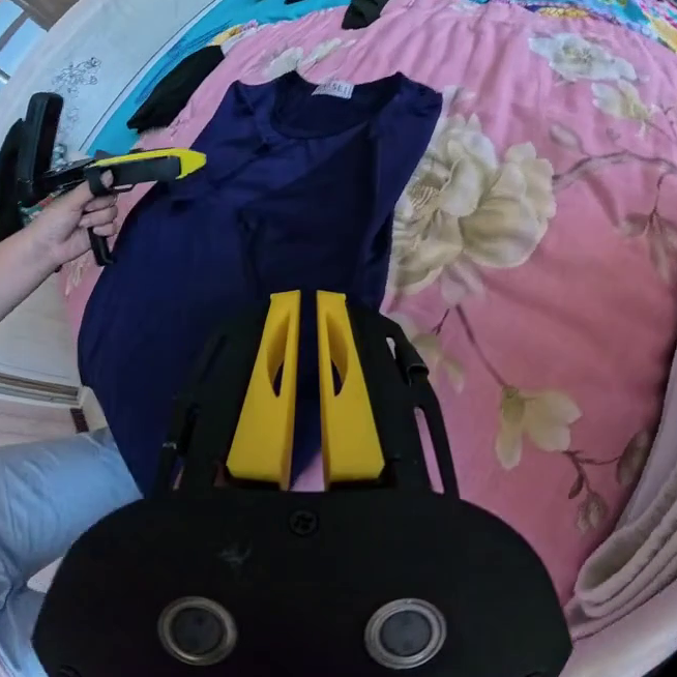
Query: I want the one farther from the camera, the spot at [499, 314] or the shirt located at [272, 201]. Answer in a sentence.
Result: Of the spot at [499, 314] and the shirt located at [272, 201], the one with the larger depth is the shirt located at [272, 201].
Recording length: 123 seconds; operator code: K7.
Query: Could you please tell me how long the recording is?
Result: The recording is 123 seconds long.
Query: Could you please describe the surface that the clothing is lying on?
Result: The clothing is lying on a bed with a pink cover patterned with large pale flowers.
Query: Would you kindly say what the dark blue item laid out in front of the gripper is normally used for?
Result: It is a garment, normally worn on the upper body.
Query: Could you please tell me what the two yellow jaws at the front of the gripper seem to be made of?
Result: Yellow plastic, it seems.
Query: Tell me which of the spot at [493, 357] and the spot at [350, 67] sits nearer to the lens. Answer in a sentence.
Result: Checking the spot at [493, 357] against the spot at [350, 67], the one with less depth is the spot at [493, 357].
Query: The spot at [490, 283] — depth, in cm? Answer in a sentence.
Result: The estimated depth of the spot at [490, 283] from the camera is 20 centimetres.
Query: From where this photo was taken, how far away is the spot at [519, 231], in cm? Answer in a sentence.
Result: The spot at [519, 231] sits 19 centimetres from the camera.
